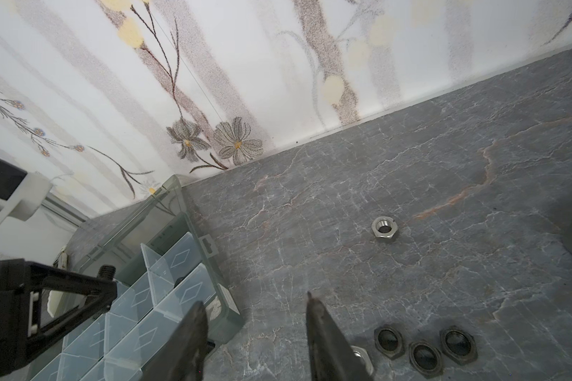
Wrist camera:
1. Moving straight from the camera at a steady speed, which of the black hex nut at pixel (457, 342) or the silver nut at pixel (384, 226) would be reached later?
The silver nut.
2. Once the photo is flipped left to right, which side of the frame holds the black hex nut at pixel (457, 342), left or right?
Left.
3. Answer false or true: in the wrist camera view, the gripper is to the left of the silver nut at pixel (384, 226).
True.
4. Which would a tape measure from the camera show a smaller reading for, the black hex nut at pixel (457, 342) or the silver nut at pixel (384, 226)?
The black hex nut.
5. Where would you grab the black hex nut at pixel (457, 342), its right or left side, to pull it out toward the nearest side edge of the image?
Right.
